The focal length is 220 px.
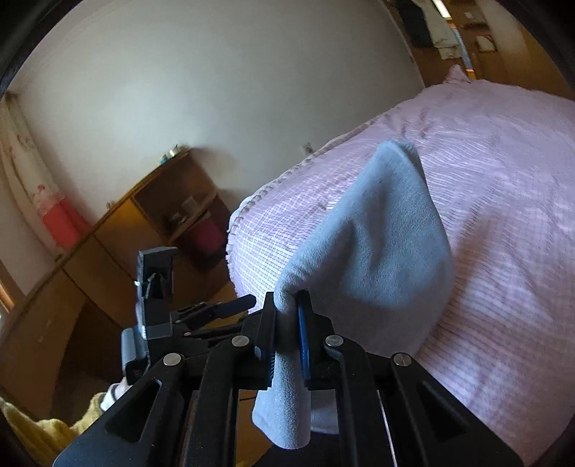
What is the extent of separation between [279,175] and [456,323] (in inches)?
65.96

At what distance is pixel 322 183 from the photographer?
1.468 feet

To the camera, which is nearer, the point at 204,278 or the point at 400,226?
the point at 400,226

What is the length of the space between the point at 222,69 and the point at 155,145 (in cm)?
73.8

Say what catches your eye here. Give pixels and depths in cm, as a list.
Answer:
- pants (373,252): 12.8 cm

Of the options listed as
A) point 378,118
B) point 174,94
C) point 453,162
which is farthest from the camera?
point 174,94

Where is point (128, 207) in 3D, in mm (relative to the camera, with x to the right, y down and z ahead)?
(-747, -162, 840)

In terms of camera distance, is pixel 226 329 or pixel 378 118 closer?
pixel 226 329

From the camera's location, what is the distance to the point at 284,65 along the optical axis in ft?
4.548

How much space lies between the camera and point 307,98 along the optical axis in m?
1.579

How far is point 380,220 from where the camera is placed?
13.2cm

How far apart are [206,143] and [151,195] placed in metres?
0.572

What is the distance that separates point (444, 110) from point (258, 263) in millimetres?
768

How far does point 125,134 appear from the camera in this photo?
1.093m

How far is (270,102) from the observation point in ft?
4.816

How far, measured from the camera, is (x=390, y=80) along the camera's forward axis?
1.882 meters

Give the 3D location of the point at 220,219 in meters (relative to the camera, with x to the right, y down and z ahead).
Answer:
(-0.460, -0.152, 1.464)

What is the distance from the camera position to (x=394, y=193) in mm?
136
